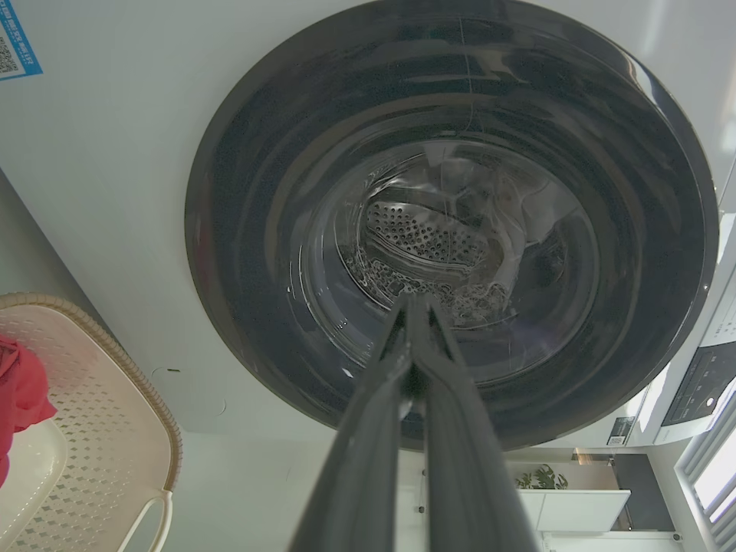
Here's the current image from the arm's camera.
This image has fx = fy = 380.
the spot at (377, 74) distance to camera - 10.7 in
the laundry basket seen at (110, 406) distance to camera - 17.0 in
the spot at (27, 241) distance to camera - 17.9 in
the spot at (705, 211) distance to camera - 10.1 in
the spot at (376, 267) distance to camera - 16.8 in
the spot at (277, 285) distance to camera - 15.6 in
